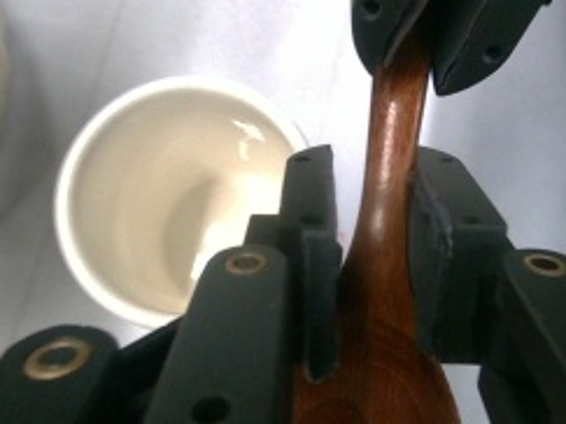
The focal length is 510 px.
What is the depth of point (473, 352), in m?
0.079
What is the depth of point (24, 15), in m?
0.204
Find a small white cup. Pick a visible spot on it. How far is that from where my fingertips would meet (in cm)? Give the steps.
Where the fingertips would meet: pixel (355, 216), depth ≈ 10.8 cm
Small white cup: pixel (173, 164), depth ≈ 15.7 cm
Forward = object depth - fingertip depth = 15.7 - 10.8 = 4.9 cm
Right of the fingertips ≈ -5.4 cm
Down from the fingertips ≈ -1.8 cm
Straight-line distance = √(forward² + right² + down²) = √(4.9² + (-5.4)² + (-1.8)²) = 7.5 cm
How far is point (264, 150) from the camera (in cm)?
14.8
